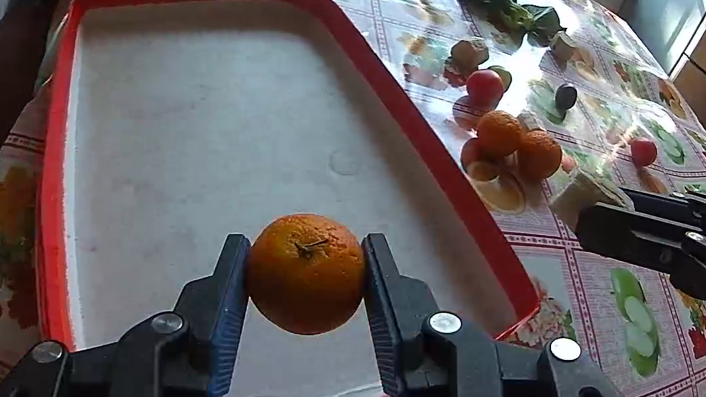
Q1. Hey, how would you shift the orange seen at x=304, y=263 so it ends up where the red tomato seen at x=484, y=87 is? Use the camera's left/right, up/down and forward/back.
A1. right: 5.8 inches / up: 3.0 inches / forward: 8.1 inches

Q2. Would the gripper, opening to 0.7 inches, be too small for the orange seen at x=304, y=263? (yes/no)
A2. yes

